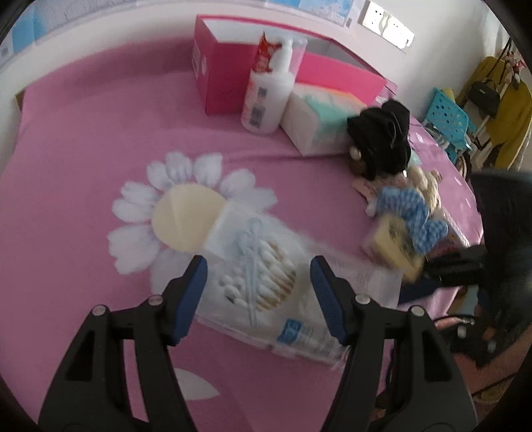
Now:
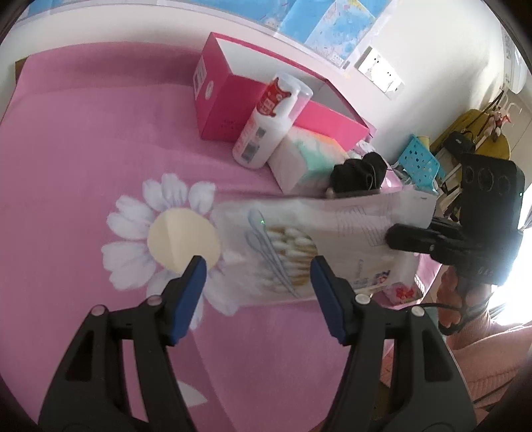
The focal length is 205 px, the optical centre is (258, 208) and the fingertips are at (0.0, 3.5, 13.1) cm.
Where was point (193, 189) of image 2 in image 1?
[198, 163]
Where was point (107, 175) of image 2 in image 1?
[111, 166]
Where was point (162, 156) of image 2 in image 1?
[165, 137]
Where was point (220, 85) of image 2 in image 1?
[210, 56]
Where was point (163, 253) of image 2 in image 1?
[168, 231]
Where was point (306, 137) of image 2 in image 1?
[315, 92]
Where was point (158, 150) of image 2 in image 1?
[161, 132]
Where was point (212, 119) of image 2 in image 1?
[212, 92]
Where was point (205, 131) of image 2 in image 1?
[208, 105]
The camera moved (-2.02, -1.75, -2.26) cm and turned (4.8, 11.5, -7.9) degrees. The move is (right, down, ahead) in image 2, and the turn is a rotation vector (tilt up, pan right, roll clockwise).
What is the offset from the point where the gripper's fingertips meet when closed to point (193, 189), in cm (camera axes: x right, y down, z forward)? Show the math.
Same point in image 1: (198, 163)
Lens distortion: small
Without the rotation = (198, 163) rotated by (-4.8, -11.5, 7.9) degrees = (158, 167)
Shift in x = 158 − 193 = -35 px
Pixels from centre = 158 − 258 = -100 px
Depth = (focal length × move right − pixels from centre × move ahead) ÷ shift = (205 × (-2.02) − (-100) × (-2.26)) ÷ (-35) = (-414.1 − 226) ÷ (-35) = -640.1 ÷ (-35) = 18.3 cm
Right of the camera ≈ -6.0 cm
Down from the camera ≈ -1.8 cm
Offset = (right, down, depth) − fingertips = (-6.0, -1.8, 18.3) − (0.0, 3.5, 13.1) = (-6.0, -5.3, 5.2) cm
Would the fingertips close on that exact spot? no
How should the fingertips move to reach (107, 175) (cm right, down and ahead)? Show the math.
Same point in image 1: (111, 166)
Lens distortion: significant, but it mostly cancels in the depth
Without the rotation = (111, 166) rotated by (-4.8, -11.5, 7.9) degrees = (49, 151)
Shift in x = 49 − 107 = -58 px
Pixels from centre = 49 − 258 = -209 px
Depth = (focal length × move right − pixels from centre × move ahead) ÷ shift = (205 × (-2.02) − (-209) × (-2.26)) ÷ (-58) = (-414.1 − 472.34) ÷ (-58) = -886.44 ÷ (-58) = 15.3 cm
Right of the camera ≈ -14.2 cm
Down from the camera ≈ -3.1 cm
Offset = (right, down, depth) − fingertips = (-14.2, -3.1, 15.3) − (0.0, 3.5, 13.1) = (-14.2, -6.6, 2.2) cm
Would the fingertips close on that exact spot? no
